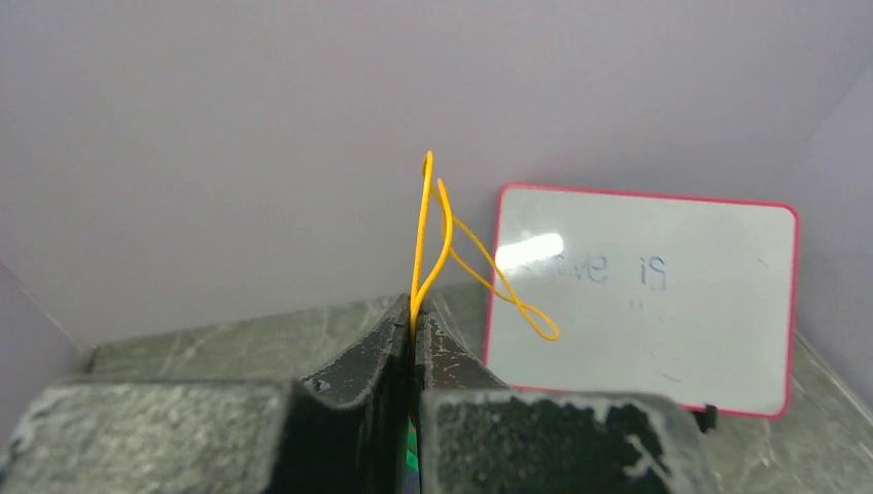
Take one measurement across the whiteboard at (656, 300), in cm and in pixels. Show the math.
Real span ~ 38.5 cm
Endpoints: (512, 288), (792, 312)
Span in the image = sqrt((792 - 512)**2 + (312 - 288)**2) = 281 px
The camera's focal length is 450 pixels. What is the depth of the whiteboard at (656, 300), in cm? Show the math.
Distance = focal length * real span / span in the image = 450 * 38.5 / 281 = 61.7 cm
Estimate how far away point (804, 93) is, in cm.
65.5
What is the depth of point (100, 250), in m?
0.569
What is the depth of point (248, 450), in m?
0.031
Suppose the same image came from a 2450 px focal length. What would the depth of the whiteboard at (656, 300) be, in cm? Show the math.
Distance = focal length * real span / span in the image = 2450 * 38.5 / 281 = 335.7 cm
